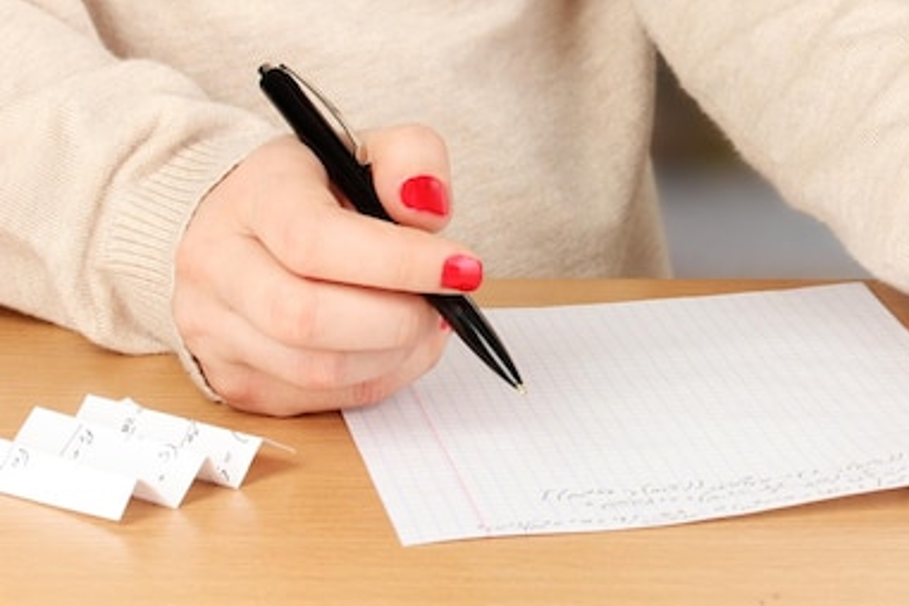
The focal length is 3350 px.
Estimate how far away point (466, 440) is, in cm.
101.2
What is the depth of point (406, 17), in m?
1.296
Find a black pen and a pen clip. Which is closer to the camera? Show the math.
Black pen: at (366, 199), depth: about 101.8 cm
Pen clip: at (328, 113), depth: about 120.3 cm
Compare the depths: 101.8 < 120.3
Closer: black pen
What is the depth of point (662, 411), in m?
1.034
